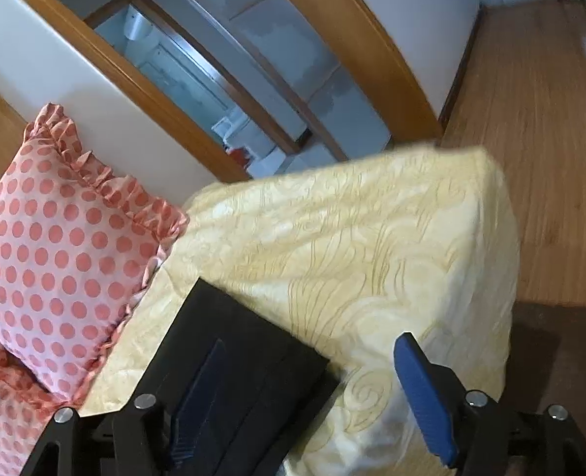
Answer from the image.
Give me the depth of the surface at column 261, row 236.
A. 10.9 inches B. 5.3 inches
A. 10.9 inches
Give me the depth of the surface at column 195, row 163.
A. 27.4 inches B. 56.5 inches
A. 27.4 inches
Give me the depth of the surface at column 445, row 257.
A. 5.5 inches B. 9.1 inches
A. 5.5 inches
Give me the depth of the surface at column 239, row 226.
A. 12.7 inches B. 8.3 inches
A. 12.7 inches
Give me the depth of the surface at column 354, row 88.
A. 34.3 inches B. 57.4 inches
B. 57.4 inches
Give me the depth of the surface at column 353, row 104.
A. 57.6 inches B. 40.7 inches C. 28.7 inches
A. 57.6 inches
